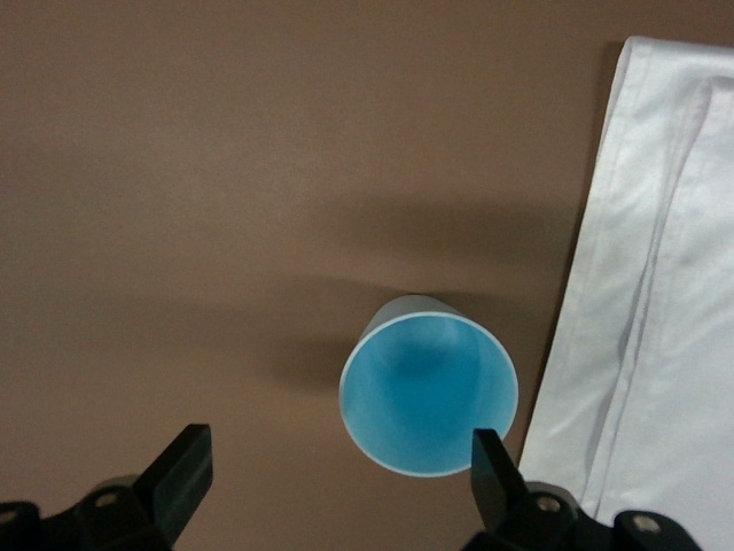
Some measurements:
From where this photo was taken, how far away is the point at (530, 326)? That's 0.270 metres.
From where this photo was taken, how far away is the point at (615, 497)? That's 0.286 metres.
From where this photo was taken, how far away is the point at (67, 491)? That's 0.294 metres.
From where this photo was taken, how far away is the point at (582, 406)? That's 0.276 metres.
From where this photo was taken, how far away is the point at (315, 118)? That's 0.252 metres.
